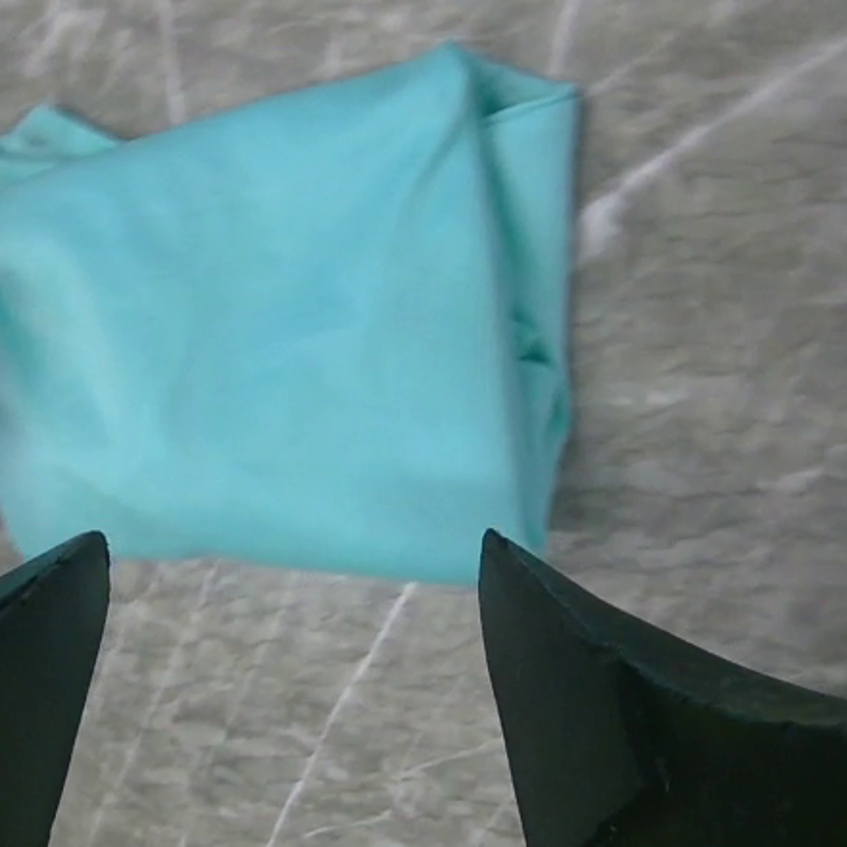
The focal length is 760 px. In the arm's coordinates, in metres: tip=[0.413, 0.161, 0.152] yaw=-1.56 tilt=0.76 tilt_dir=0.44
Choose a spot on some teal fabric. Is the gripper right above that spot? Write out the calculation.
Teal fabric: pixel (269, 325)
Where the gripper would land: (414, 460)
Error right in the image ≈ -0.048 m
Error up in the image ≈ 0.041 m
Image right, in the arm's axes = (cos(yaw), sin(yaw)) = (cos(-1.56), sin(-1.56)) = (0.011, -1.000)
Image up, in the arm's axes = (-sin(yaw), cos(yaw)) = (1.000, 0.011)
Move = error right × image right + error up × image up = -0.048 × (0.011, -1.000) + 0.041 × (1.000, 0.011) = (0.040, 0.048) m
New position = tip + move = (0.413, 0.161) + (0.040, 0.048) = (0.453, 0.209) m
Distance to move = √(0.040² + 0.048²) = 0.062 m
Lined up (within 0.02 m)? 0.062 ≥ 0.02, so no
